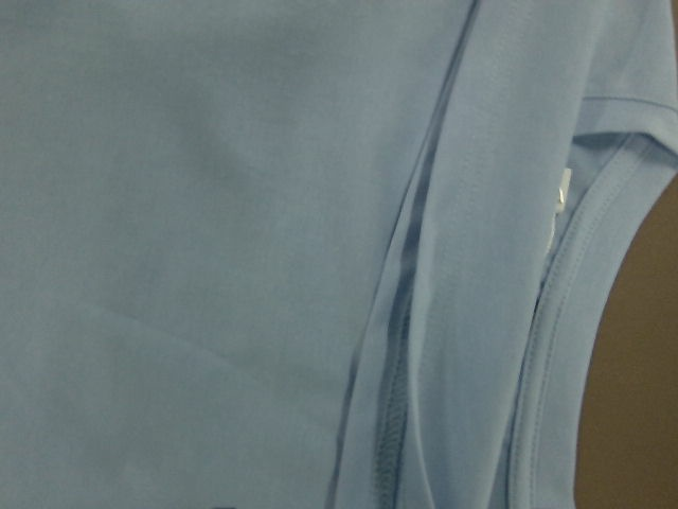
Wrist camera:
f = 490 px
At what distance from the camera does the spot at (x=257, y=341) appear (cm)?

About 17.6 cm.

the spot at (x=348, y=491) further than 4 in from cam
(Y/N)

Y.

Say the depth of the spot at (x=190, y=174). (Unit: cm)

About 18.4 cm.

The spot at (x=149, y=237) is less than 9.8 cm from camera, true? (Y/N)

N.

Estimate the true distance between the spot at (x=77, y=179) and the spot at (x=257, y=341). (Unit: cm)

About 9.0 cm.

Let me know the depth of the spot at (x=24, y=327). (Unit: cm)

About 17.2 cm.

